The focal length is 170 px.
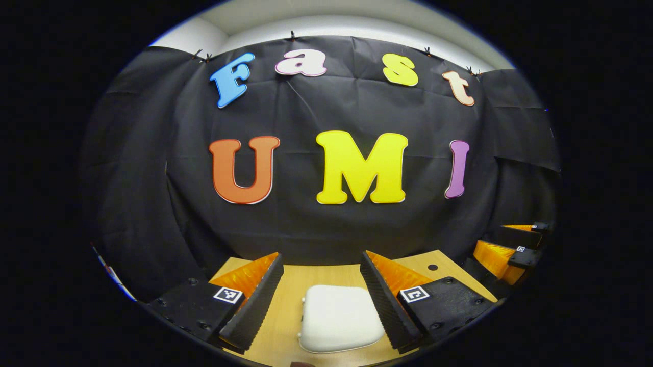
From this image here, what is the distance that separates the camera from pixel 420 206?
0.567 meters

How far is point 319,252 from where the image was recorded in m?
0.606

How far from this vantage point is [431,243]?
608 mm

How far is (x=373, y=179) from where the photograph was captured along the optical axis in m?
0.553

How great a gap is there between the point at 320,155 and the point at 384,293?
0.516 m

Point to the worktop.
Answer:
(291, 316)

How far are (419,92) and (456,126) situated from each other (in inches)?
9.88

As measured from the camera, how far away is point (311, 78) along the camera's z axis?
498 millimetres

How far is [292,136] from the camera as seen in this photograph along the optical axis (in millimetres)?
538

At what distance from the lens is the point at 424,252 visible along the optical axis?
62.0 cm

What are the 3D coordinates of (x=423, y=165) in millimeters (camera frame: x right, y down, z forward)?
(378, -86, 543)

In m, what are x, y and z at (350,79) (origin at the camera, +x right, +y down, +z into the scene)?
(0.096, -0.472, 0.501)

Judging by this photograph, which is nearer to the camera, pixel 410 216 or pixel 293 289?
pixel 293 289

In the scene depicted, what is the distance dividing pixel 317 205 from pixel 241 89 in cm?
63.9

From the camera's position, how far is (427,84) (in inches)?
19.60

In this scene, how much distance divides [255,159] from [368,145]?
1.336 feet

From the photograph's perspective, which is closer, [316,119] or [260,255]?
[316,119]

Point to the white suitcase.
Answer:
(338, 316)
